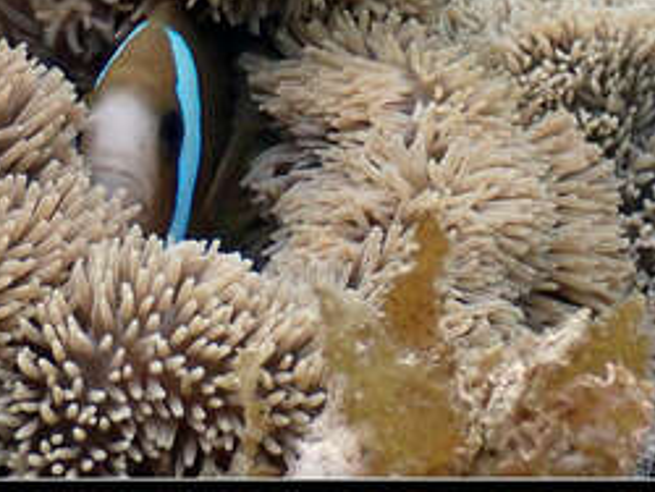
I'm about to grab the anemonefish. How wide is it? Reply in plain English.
About 3.1cm.
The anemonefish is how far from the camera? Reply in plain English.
The camera is 38.0cm from the anemonefish.
